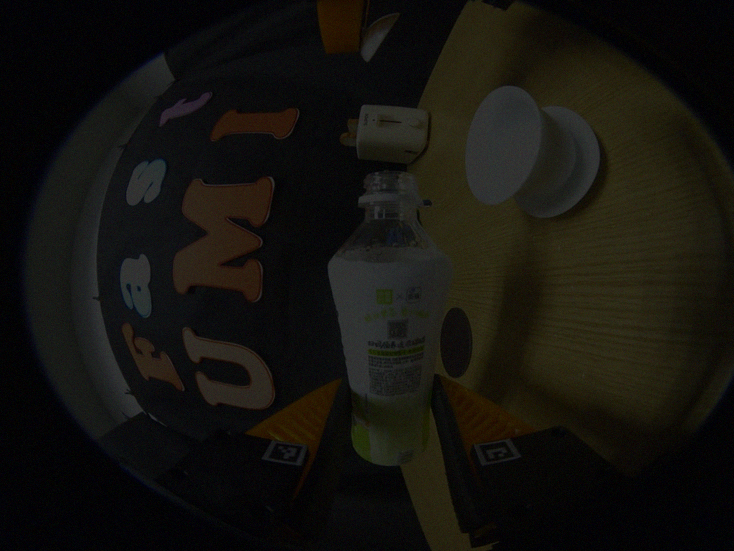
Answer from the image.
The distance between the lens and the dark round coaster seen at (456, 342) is 31.0 cm.
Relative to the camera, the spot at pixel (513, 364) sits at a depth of 18.3 cm.
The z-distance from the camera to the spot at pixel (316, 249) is 60.8 cm.
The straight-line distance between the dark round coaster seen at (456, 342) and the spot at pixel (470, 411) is 23.1 cm.
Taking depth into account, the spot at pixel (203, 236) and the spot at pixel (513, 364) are 73.4 cm apart.
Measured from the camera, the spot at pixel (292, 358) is 59.3 cm away.
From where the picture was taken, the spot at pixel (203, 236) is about 56.1 cm away.
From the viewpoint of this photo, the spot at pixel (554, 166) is 10.0 cm away.
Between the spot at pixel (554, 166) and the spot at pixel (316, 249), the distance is 56.1 cm.
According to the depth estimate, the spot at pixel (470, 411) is 9.4 cm from the camera.
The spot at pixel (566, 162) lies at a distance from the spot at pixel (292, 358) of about 67.6 cm.
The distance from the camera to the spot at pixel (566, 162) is 9.8 cm.
